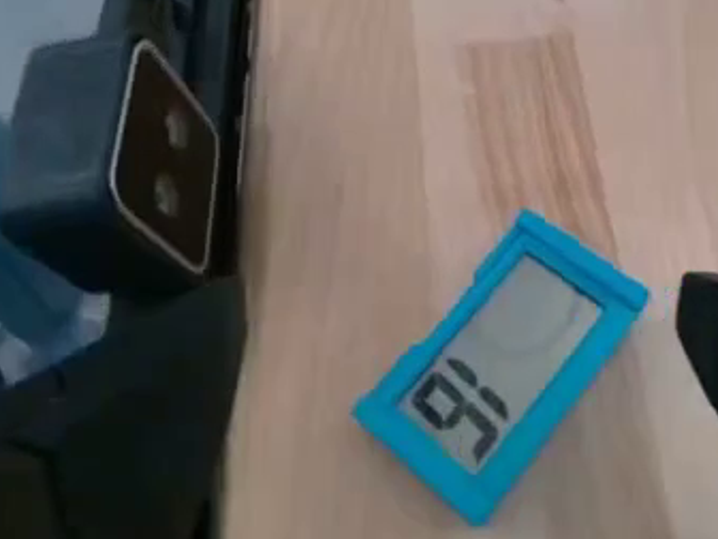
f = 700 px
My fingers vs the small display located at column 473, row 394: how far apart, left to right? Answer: 0.4 centimetres to the right
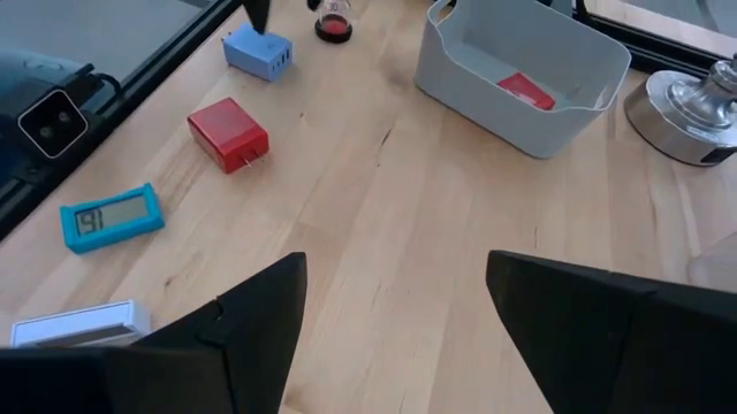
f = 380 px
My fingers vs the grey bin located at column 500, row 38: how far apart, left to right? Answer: 15.4 centimetres to the right
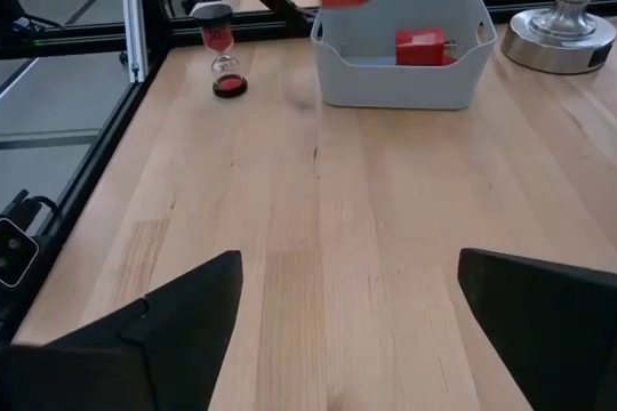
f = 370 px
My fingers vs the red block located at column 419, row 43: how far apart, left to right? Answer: 10.1 centimetres to the right
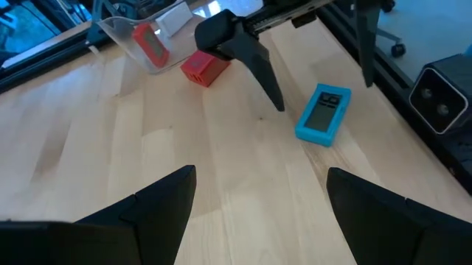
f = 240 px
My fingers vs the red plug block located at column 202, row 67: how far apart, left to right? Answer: 5.8 centimetres to the left
